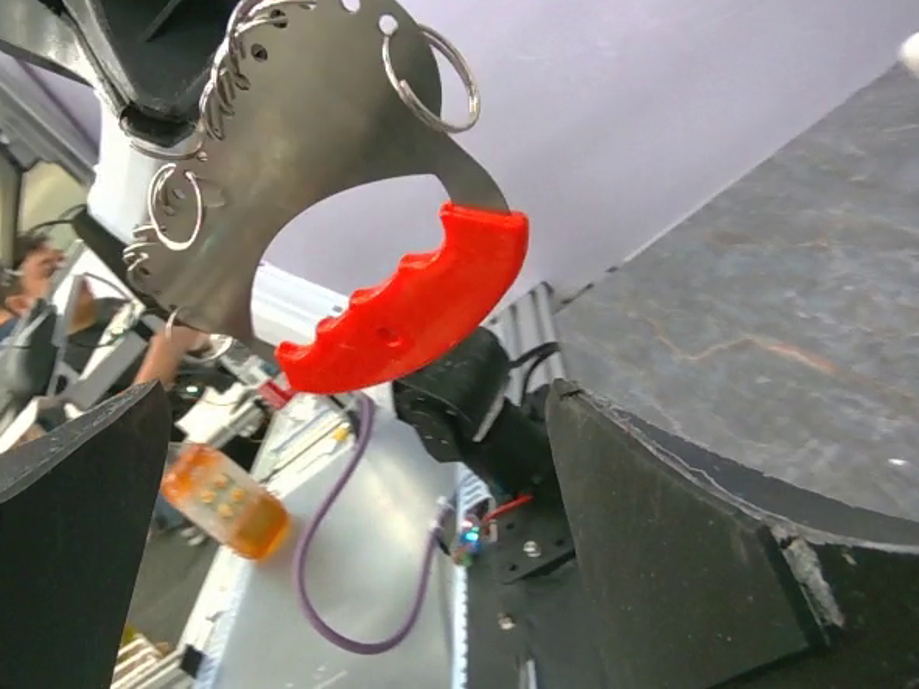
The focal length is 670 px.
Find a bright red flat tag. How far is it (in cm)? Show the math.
Location: (409, 310)
Endpoints: (311, 393), (522, 213)
Size in pixels = sqrt((522 - 311)^2 + (393 - 213)^2) = 277 px
Actual size: about 7.4 cm
Depth = focal length * actual size / size in pixels = 670 * 7.4 / 277 = 17.9 cm
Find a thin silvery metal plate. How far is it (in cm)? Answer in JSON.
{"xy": [307, 145], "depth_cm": 16.1}
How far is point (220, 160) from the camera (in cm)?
16.5
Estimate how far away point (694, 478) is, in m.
0.090
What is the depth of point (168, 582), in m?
3.652
